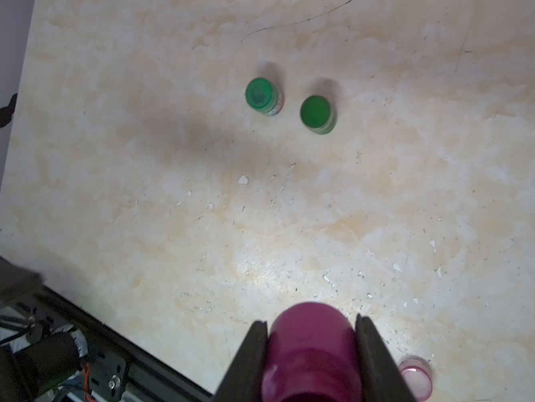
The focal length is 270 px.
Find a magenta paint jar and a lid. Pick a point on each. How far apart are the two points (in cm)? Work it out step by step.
Magenta paint jar: pixel (310, 383), depth ≈ 6.8 cm
Lid: pixel (259, 91), depth ≈ 29.0 cm
Offset in the image plane ≈ 14.6 cm
Depth offset = 29.0 - 6.8 = 22.2 cm
Total distance = √(offset in the image plane² + depth offset²) = √(14.6² + 22.2²) = 26.6 cm
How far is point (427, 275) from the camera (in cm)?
27.7
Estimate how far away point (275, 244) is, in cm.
32.3
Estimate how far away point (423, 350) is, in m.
0.278
